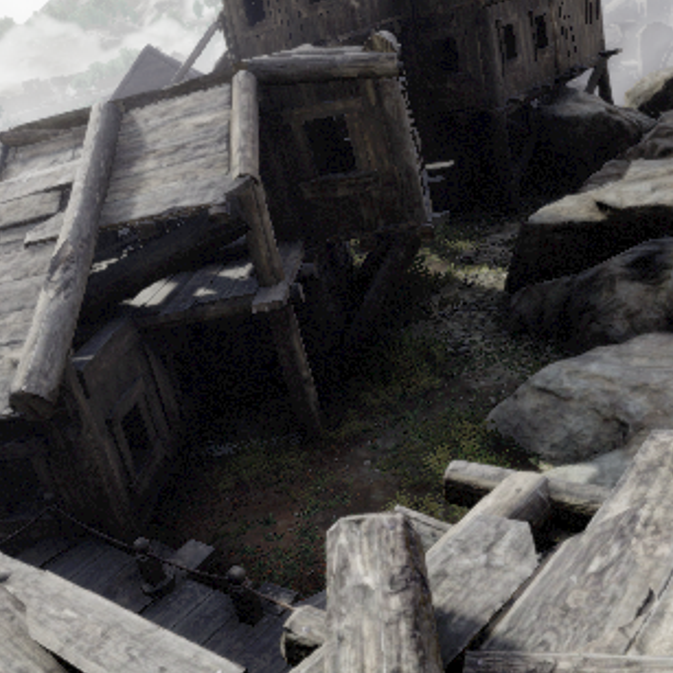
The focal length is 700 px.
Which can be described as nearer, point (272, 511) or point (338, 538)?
point (338, 538)

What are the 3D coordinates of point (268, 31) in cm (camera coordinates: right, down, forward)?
(-211, -891, 2135)

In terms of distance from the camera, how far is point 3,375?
8.74 meters

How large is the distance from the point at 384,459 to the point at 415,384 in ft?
7.49

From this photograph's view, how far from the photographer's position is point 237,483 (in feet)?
35.6

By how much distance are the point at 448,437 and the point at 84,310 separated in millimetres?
6014

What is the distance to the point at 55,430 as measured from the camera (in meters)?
9.11

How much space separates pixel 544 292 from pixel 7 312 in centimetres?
942

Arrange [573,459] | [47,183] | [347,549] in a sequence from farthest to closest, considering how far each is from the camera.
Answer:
[47,183] → [573,459] → [347,549]

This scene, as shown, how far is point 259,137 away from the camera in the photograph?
11904mm

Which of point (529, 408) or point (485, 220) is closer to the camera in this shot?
point (529, 408)

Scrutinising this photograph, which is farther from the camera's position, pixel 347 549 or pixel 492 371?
pixel 492 371

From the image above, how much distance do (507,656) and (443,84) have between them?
809 inches

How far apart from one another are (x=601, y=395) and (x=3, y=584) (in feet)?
26.2

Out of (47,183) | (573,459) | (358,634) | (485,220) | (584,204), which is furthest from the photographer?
(485,220)

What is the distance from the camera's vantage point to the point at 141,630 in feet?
10.7

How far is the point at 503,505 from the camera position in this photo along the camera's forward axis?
4.11 meters

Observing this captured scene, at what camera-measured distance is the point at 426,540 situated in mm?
3988

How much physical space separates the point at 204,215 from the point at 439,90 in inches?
526

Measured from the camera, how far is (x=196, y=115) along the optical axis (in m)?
11.4

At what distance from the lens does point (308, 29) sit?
20569 millimetres

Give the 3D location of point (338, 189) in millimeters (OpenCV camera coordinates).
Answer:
(-20, -2483, 12328)

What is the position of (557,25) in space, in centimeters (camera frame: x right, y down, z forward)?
(692, -983, 2397)
